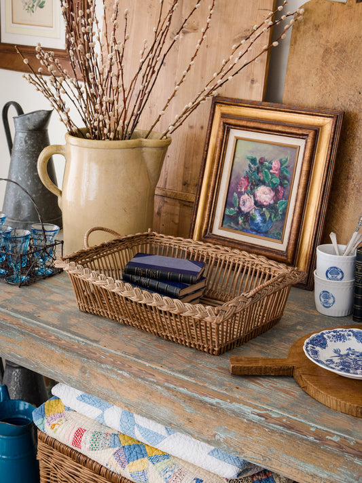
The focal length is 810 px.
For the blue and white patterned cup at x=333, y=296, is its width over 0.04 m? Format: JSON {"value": true}
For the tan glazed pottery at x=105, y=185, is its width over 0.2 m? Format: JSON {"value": true}
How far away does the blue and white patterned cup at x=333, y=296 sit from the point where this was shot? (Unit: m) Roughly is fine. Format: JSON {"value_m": 1.63}
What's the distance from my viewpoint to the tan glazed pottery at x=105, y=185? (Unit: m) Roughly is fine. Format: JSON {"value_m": 1.79}
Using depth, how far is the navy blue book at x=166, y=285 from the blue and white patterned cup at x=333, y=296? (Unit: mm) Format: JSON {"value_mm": 346}
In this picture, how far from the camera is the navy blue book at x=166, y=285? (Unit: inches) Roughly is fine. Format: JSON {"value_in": 61}
